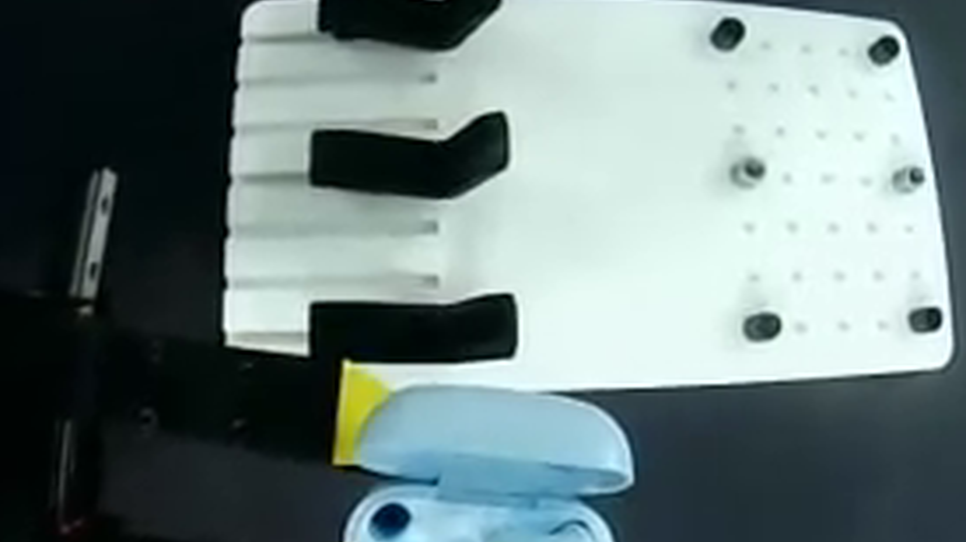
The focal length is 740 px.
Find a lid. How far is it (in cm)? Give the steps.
Location: (505, 442)
Edges: (360, 431), (629, 451)
Size in pixels = √((629 - 360)² + (451 - 431)²) = 270 px
Actual size ≈ 4.6 cm
Depth = focal length · actual size / size in pixels = 740 · 4.6 / 270 = 12.6 cm
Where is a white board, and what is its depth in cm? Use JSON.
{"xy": [628, 246], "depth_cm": 27.0}
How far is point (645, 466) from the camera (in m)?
0.262
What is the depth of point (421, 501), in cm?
13.1
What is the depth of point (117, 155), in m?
0.279
